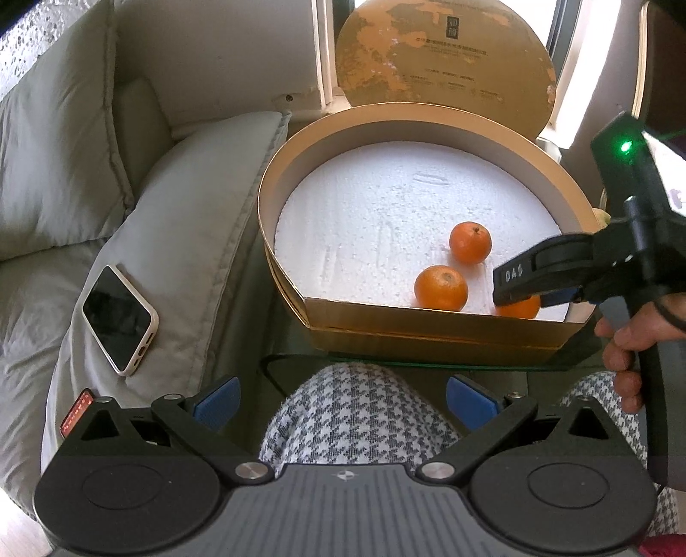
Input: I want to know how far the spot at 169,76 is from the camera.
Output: Approximately 40.7 centimetres
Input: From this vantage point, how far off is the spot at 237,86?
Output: Approximately 44.8 centimetres
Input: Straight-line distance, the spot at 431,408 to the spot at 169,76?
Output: Approximately 67.4 centimetres
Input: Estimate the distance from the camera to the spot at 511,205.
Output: Approximately 34.5 centimetres
